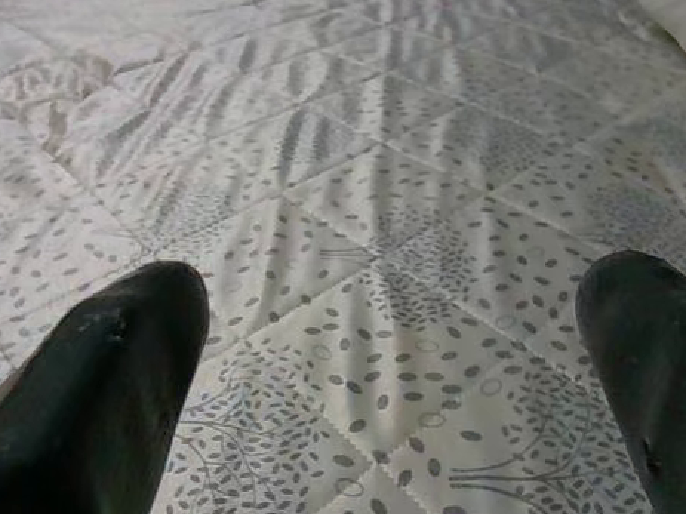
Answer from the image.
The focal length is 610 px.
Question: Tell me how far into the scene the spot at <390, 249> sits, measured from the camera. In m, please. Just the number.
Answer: 0.363

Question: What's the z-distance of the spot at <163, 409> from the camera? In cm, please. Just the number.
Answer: 8.4

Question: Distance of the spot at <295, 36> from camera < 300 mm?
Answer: no

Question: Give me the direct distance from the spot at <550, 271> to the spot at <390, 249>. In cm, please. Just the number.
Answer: 9.3

